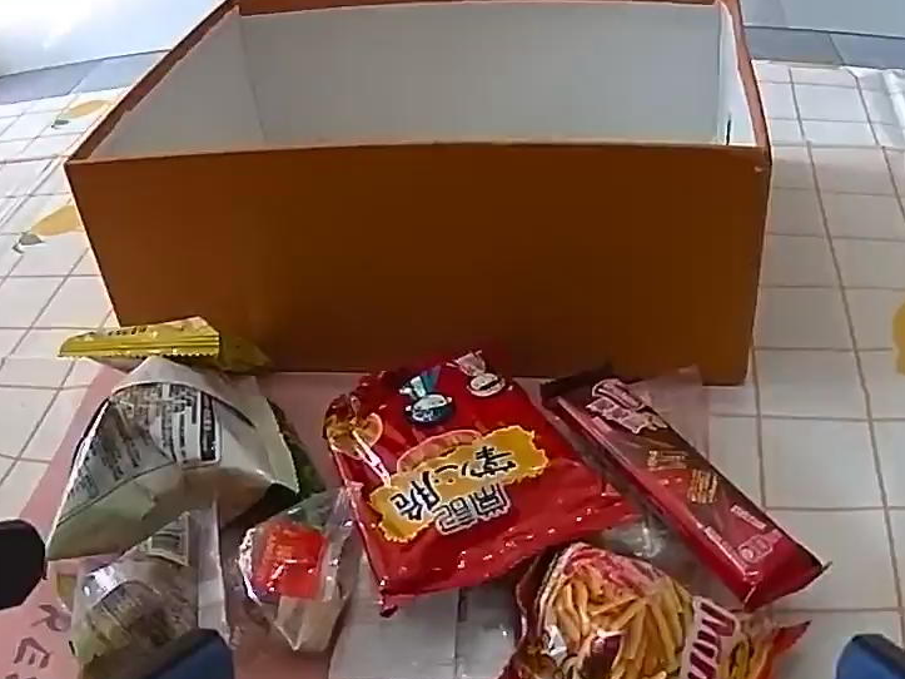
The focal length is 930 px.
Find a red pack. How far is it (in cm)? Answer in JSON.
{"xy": [458, 475], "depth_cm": 31.6}
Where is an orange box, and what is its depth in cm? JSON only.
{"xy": [367, 176], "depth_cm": 34.9}
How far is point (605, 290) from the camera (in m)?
0.389
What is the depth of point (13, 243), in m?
0.548
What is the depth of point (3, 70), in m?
1.882
